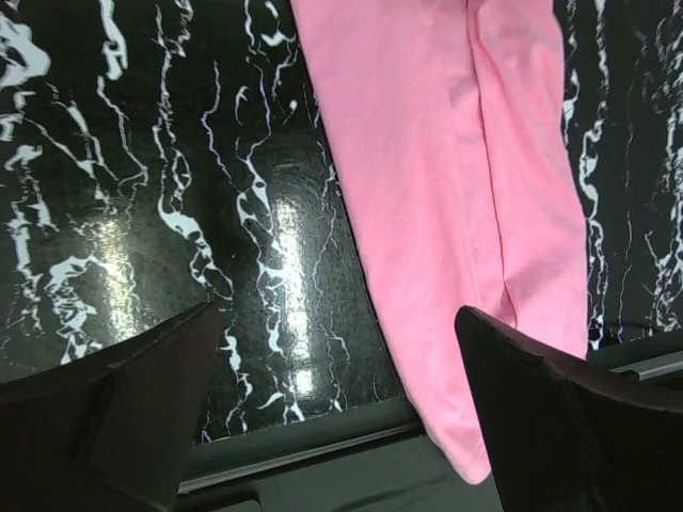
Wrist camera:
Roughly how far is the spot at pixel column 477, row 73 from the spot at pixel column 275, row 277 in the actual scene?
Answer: About 10 in
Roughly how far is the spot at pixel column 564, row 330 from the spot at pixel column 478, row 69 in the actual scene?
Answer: About 10 in
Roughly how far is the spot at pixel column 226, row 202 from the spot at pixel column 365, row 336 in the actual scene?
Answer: About 6 in
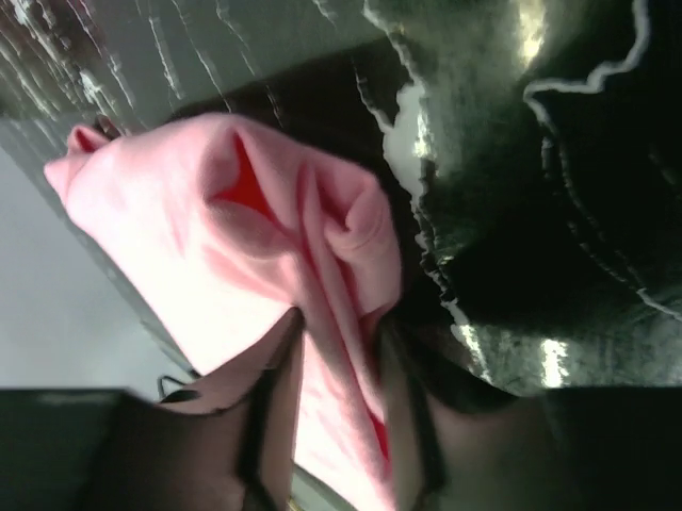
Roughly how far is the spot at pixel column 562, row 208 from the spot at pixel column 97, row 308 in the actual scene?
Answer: About 34 in
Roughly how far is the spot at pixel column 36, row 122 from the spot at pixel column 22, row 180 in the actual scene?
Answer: About 15 in
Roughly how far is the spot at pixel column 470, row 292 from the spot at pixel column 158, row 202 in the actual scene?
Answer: About 5 in
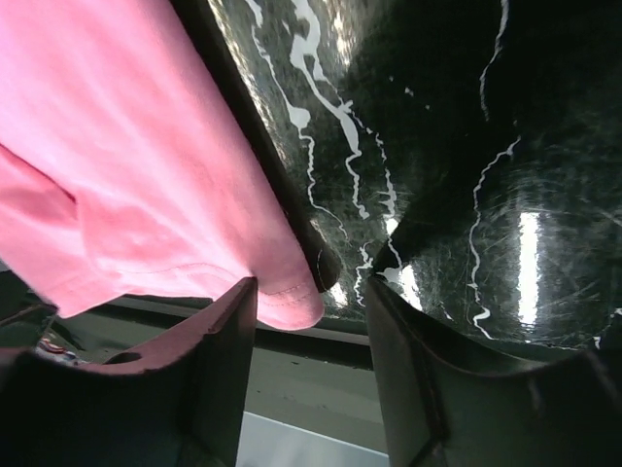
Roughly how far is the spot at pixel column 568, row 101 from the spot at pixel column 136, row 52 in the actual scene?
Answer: About 4 in
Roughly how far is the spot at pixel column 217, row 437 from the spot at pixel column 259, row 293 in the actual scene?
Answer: About 3 in
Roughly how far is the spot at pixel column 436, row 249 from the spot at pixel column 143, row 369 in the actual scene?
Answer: About 4 in
